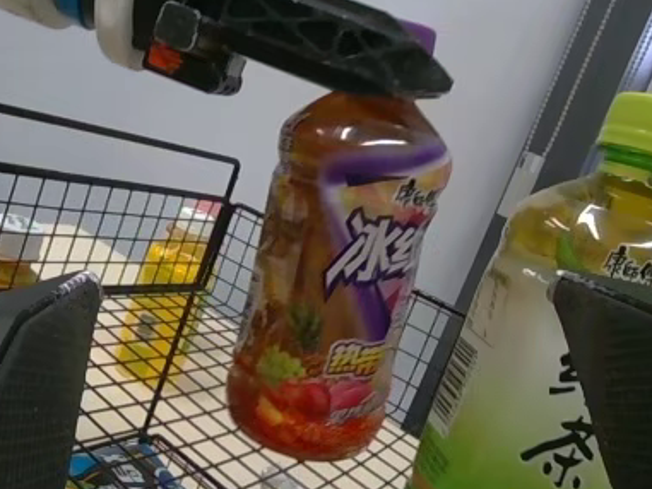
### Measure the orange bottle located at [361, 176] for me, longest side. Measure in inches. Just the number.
4.7

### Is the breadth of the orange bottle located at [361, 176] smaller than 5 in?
yep

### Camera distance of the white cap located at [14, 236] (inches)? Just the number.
14.3

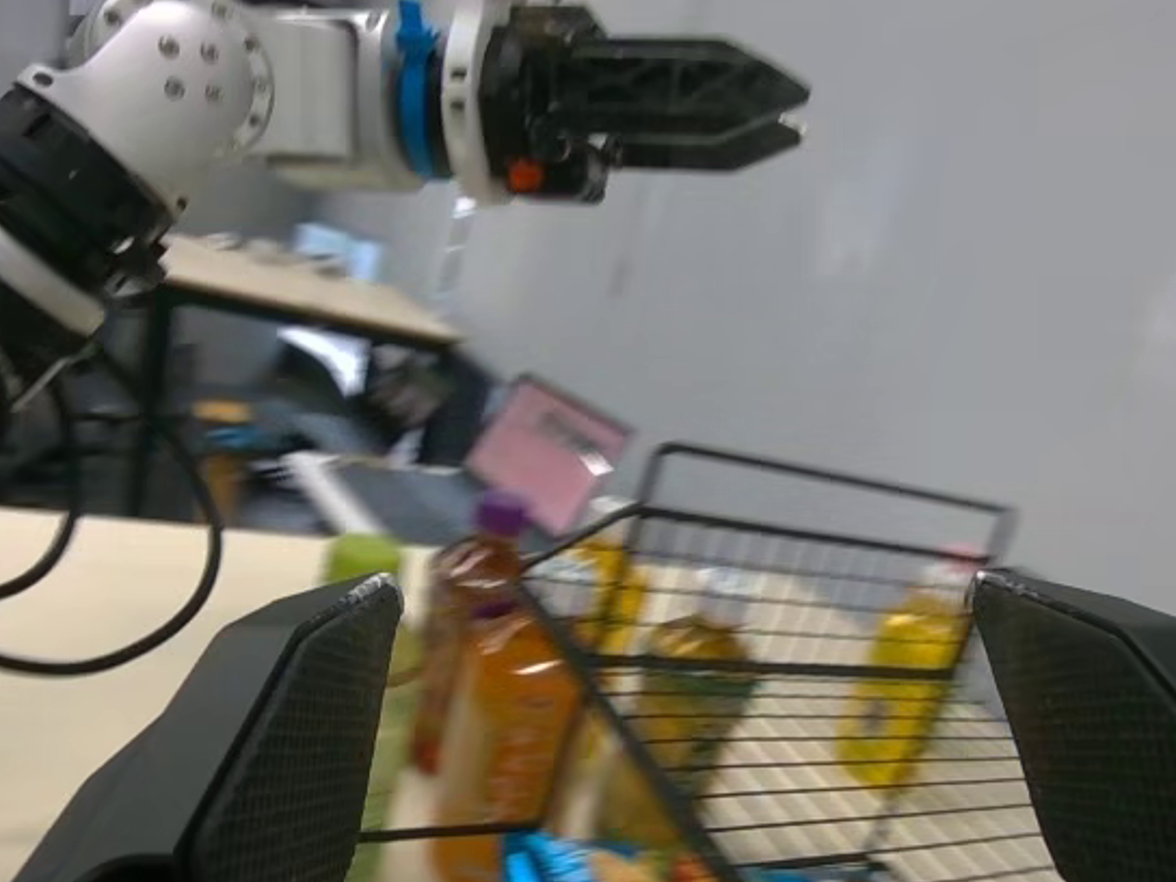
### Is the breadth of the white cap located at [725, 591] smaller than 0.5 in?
nope

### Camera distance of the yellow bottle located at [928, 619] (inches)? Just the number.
21.2

